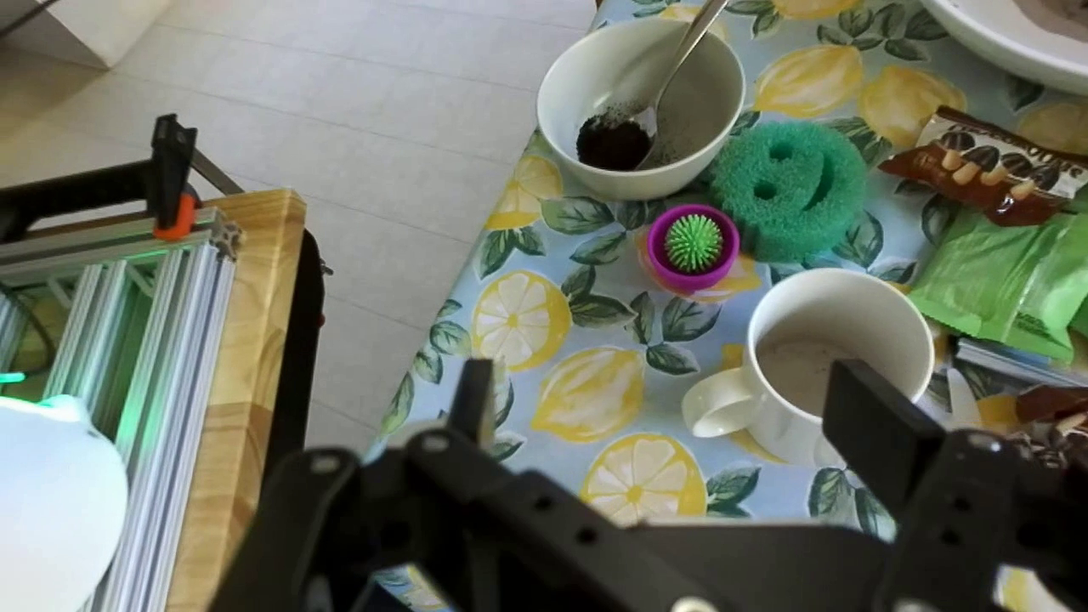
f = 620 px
What distance is the purple cup from the camera at?
=> Roughly 422 mm.
Locate the spoon with one point.
=> <685, 50>
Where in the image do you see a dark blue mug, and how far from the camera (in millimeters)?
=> I can't answer that: there isn't a dark blue mug in the photo.
Check whether the camera can see a white mug. Answer yes or no.
=> Yes.
